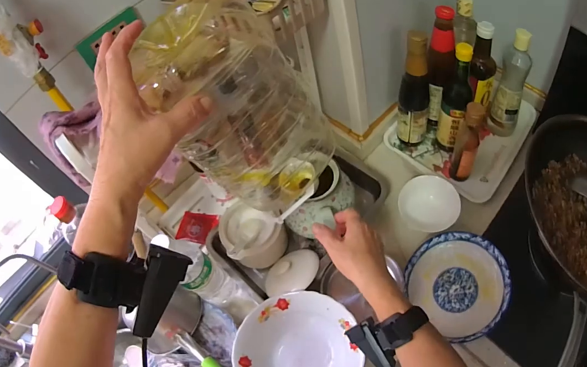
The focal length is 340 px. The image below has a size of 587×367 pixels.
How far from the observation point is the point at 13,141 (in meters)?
0.470

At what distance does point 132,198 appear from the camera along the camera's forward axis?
8.60 inches

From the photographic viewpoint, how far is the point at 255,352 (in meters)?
0.494

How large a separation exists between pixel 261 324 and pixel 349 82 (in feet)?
1.396

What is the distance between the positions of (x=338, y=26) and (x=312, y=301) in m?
0.417

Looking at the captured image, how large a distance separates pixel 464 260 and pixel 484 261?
0.119 ft

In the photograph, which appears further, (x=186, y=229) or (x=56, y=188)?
(x=186, y=229)

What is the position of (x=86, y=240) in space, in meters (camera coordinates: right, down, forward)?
(-0.142, 0.038, 0.201)

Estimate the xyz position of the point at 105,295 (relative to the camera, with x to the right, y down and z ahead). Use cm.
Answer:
(-12.7, 7.6, 19.6)

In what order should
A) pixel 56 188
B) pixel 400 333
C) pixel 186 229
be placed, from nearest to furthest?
pixel 400 333
pixel 56 188
pixel 186 229

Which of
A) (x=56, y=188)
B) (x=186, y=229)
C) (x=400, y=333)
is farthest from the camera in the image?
(x=186, y=229)

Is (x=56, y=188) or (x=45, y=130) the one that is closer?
(x=45, y=130)

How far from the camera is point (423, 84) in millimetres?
558

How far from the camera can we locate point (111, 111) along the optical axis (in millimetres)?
225

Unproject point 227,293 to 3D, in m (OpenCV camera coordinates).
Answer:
(-0.117, 0.196, 0.579)

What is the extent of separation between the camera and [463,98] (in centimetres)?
54.3

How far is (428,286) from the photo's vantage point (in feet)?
1.685

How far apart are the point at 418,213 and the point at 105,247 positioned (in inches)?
19.28

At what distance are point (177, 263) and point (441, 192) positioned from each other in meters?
0.460

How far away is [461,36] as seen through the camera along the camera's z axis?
62.9cm

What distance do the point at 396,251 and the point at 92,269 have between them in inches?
19.37

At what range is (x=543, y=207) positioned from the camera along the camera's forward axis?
43.9 centimetres

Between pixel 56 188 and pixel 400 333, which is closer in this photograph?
pixel 400 333
